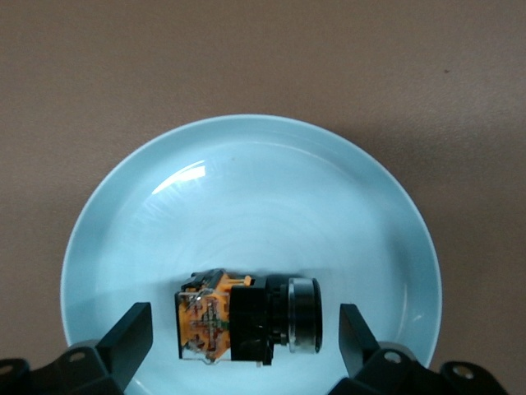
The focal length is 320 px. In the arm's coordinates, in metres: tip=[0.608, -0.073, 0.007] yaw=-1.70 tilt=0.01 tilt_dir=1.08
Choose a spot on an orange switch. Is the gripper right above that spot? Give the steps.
Orange switch: pixel (247, 322)
Where the gripper would land: (245, 321)
Offset right in the image: about 0.003 m
Offset up in the image: about 0.011 m
Image right, in the arm's axes = (cos(yaw), sin(yaw)) = (cos(-1.70), sin(-1.70)) = (-0.129, -0.992)
Image up, in the arm's axes = (-sin(yaw), cos(yaw)) = (0.992, -0.129)
Move = offset right * image right + offset up * image up = 0.003 * (-0.129, -0.992) + 0.011 * (0.992, -0.129) = (0.011, -0.004) m
New position = tip + move = (0.608, -0.073) + (0.011, -0.004) = (0.619, -0.077) m
Length of the move = sqrt(0.011^2 + (-0.004)^2) = 0.012 m
Lined up (within 0.02 m)? 0.012 < 0.02, so yes
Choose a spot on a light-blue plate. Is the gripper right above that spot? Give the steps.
Light-blue plate: pixel (247, 164)
Where the gripper would land: (245, 321)
Offset right in the image: about 0.003 m
Offset up in the image: about 0.080 m
Image right, in the arm's axes = (cos(yaw), sin(yaw)) = (cos(-1.70), sin(-1.70)) = (-0.129, -0.992)
Image up, in the arm's axes = (-sin(yaw), cos(yaw)) = (0.992, -0.129)
Move = offset right * image right + offset up * image up = 0.003 * (-0.129, -0.992) + 0.080 * (0.992, -0.129) = (0.079, -0.013) m
New position = tip + move = (0.608, -0.073) + (0.079, -0.013) = (0.687, -0.086) m
Length of the move = sqrt(0.079^2 + (-0.013)^2) = 0.080 m
Lined up (within 0.02 m)? 0.080 >= 0.02, so no
